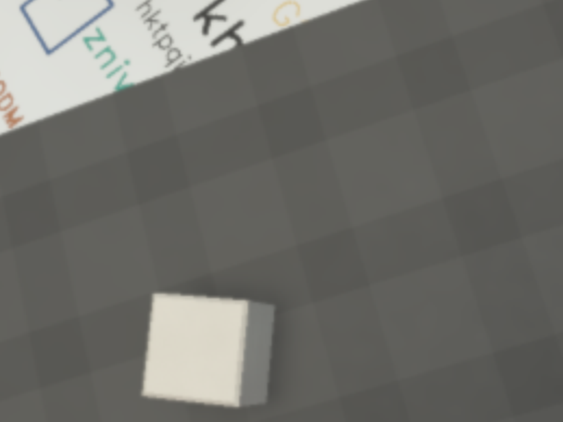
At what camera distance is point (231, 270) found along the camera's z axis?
39.4 cm

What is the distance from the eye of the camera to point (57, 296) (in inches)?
16.23

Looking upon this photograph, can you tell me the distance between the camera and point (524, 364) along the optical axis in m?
0.36

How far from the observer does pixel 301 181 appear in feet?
1.28

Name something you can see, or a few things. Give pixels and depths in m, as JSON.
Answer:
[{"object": "block", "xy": [209, 351], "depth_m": 0.355}]

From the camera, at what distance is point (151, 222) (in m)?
0.41
